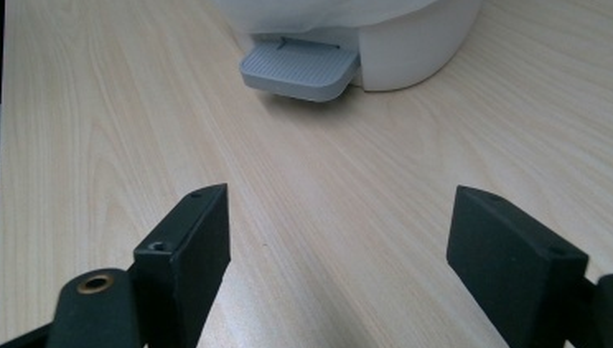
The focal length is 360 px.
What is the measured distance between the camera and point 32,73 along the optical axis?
1.022ft

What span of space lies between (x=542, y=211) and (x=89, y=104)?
11.79 inches

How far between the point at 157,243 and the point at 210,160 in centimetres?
15.0

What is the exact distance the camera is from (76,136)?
0.249 metres

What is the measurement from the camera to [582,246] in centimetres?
14.9

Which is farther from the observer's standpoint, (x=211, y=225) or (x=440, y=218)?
(x=440, y=218)

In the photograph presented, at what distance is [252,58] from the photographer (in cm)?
21.8

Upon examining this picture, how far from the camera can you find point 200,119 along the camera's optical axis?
238mm

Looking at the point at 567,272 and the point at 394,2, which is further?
the point at 394,2

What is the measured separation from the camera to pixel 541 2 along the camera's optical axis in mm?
254

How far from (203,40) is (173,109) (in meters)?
0.082

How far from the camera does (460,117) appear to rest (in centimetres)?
20.2

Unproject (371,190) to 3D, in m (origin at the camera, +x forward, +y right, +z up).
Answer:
(0.182, 0.033, -0.008)

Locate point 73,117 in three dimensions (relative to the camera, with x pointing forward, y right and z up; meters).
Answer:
(0.262, -0.172, 0.041)

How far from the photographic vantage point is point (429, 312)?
142mm

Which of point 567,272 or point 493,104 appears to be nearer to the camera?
point 567,272

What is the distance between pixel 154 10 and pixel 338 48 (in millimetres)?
229
